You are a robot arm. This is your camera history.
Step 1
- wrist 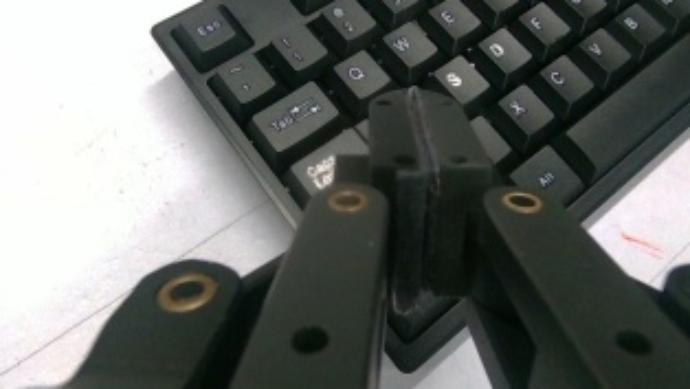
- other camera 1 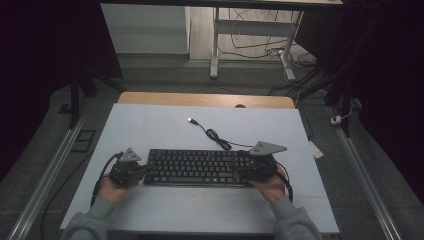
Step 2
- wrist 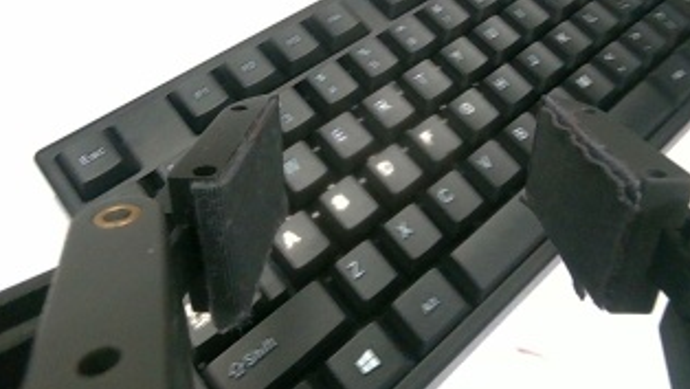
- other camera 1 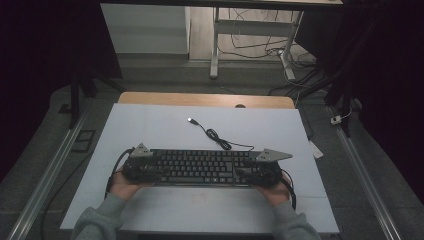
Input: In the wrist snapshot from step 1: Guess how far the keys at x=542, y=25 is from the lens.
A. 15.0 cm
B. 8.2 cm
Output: A.
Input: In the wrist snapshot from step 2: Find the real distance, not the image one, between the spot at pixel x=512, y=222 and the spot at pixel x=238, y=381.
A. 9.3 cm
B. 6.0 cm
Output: A.
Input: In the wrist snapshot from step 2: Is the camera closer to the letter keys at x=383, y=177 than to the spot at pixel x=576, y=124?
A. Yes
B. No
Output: B.
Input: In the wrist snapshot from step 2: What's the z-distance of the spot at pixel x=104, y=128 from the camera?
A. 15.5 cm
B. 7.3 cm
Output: A.
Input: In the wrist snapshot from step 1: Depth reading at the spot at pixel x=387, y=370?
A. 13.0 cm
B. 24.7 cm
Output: A.
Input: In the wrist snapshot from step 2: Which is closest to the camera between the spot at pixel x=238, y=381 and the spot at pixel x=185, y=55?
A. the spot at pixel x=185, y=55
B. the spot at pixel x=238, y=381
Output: B.
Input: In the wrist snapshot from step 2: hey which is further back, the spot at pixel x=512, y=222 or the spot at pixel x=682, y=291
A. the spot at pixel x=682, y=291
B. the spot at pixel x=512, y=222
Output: B.
